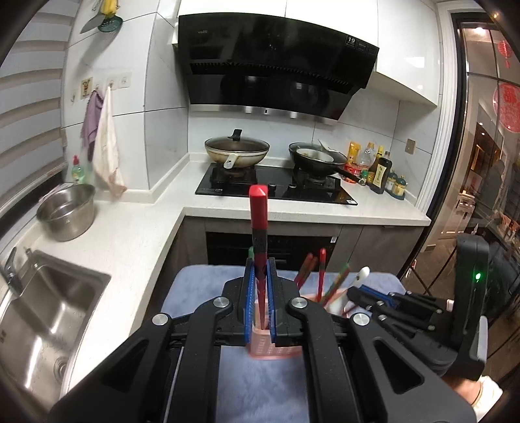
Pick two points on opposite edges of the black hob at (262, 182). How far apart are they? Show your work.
True span ~ 72.3 cm
Opposite edges: (202, 178), (342, 188)
Apparent span = sqrt((342 - 202)**2 + (188 - 178)**2) = 140 px
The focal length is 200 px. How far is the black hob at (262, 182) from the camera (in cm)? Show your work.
Depth = focal length * true span / apparent span = 200 * 72.3 / 140 = 103.3 cm
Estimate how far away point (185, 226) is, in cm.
78.3
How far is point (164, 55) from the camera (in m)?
0.551
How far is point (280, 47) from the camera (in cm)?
63.8
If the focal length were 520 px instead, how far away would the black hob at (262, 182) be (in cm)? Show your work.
Depth = focal length * true span / apparent span = 520 * 72.3 / 140 = 268.5 cm
